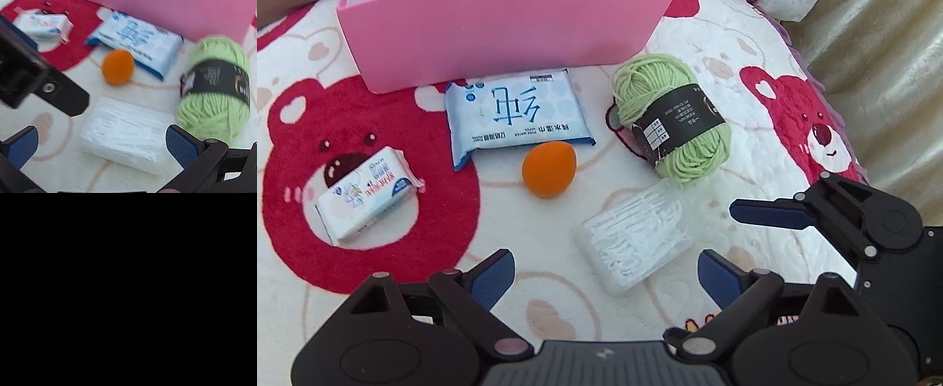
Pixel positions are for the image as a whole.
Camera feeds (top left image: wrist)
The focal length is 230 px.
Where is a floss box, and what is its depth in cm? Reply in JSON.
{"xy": [125, 137], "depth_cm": 21.6}
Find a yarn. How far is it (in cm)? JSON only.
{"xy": [214, 91], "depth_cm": 19.5}
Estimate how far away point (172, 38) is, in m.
0.315
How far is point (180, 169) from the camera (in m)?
0.209
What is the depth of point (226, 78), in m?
0.199
